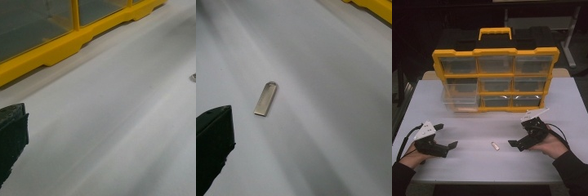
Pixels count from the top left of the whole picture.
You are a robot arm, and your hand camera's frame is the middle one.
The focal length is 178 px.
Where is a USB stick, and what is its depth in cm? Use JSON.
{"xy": [265, 99], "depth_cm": 18.3}
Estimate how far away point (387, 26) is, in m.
0.205
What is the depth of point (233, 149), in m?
0.166
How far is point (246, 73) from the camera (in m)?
0.206
